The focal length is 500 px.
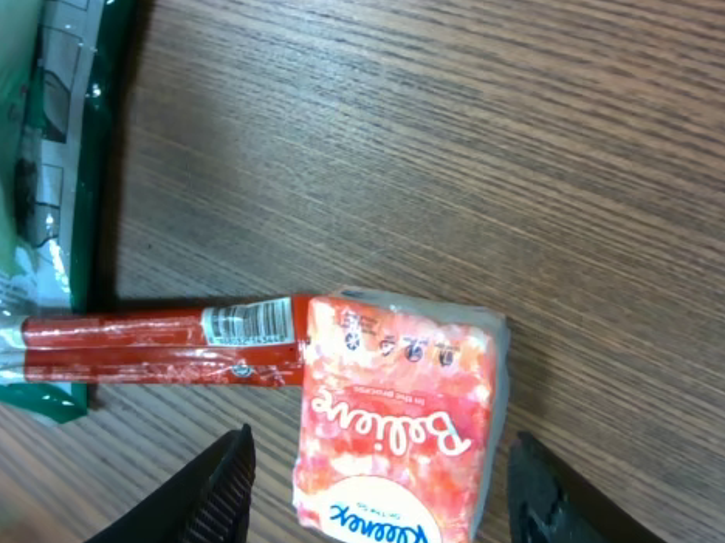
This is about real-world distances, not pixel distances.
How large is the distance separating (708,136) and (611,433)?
83 millimetres

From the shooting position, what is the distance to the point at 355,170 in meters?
0.16

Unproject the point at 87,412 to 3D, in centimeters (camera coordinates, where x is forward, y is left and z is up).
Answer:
(22.3, 12.0, -6.2)

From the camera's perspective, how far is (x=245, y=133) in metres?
0.17

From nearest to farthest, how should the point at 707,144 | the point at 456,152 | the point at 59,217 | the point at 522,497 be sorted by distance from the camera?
the point at 522,497
the point at 707,144
the point at 456,152
the point at 59,217

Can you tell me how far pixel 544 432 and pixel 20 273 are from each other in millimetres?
209

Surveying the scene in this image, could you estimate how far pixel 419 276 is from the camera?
0.509 ft

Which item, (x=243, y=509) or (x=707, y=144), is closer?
(x=243, y=509)

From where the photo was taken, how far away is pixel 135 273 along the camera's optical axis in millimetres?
203

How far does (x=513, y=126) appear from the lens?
5.48 inches

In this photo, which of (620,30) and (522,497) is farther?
(620,30)

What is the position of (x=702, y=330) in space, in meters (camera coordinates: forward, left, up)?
(0.126, -0.088, -0.015)

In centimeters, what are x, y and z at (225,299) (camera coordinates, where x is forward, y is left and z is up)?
(18.7, 5.0, -1.0)

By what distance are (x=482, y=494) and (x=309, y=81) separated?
135 millimetres

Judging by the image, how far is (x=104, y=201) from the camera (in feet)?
0.67

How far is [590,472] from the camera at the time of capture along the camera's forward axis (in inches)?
5.56

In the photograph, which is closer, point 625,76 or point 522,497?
point 522,497

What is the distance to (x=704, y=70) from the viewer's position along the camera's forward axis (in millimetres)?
119

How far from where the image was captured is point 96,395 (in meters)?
0.22

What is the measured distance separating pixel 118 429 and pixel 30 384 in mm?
42

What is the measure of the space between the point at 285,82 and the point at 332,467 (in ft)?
0.40

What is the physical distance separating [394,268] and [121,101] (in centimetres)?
12.7

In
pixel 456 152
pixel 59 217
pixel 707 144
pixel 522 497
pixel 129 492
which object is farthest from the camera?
pixel 129 492
